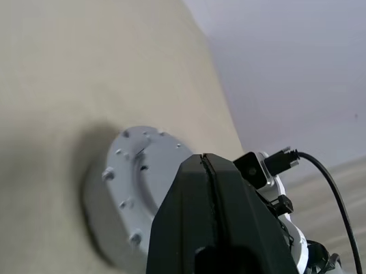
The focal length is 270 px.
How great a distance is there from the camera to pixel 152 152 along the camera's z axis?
181mm

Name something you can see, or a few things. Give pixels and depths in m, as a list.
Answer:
- lid (138, 168): 0.165 m

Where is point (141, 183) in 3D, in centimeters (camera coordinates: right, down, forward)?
(-2.5, 2.7, 15.8)

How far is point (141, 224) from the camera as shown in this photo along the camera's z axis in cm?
14.5

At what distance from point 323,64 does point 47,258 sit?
95.2 centimetres

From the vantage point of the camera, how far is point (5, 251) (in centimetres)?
11.1

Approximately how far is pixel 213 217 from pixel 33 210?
10.4cm

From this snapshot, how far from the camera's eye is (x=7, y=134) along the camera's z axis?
130mm

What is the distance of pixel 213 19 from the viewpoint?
2.545ft

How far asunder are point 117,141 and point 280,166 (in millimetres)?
185

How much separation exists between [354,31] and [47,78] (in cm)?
93.0

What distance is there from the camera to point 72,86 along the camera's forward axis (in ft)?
0.62

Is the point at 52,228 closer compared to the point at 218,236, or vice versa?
the point at 218,236

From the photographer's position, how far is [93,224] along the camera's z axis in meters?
0.15

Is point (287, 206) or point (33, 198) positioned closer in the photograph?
point (33, 198)

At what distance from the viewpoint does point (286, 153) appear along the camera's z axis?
0.29 metres

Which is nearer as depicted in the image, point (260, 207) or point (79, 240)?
point (260, 207)

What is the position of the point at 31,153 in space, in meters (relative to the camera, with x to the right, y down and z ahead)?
(-0.080, 0.009, 0.139)
